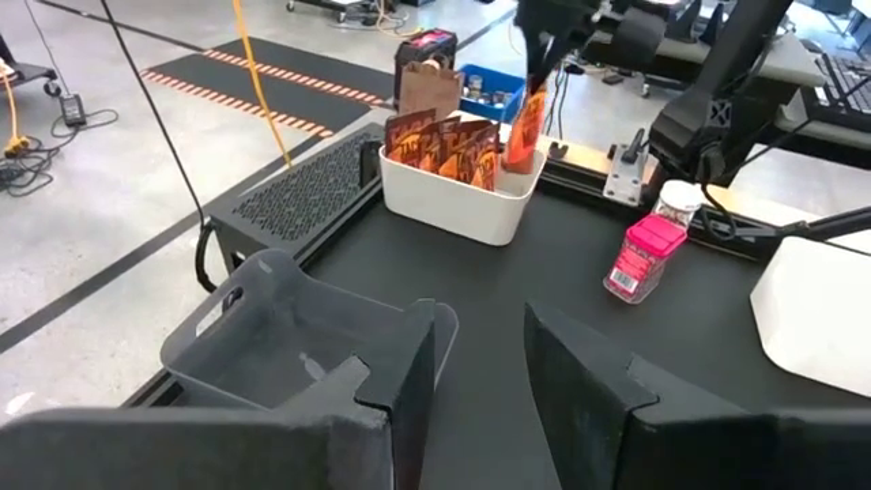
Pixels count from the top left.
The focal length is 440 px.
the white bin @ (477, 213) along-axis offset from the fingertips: 419 mm
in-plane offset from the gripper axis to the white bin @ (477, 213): right: 34 mm / down: 85 mm
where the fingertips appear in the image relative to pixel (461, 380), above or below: above
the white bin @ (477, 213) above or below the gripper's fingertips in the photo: above
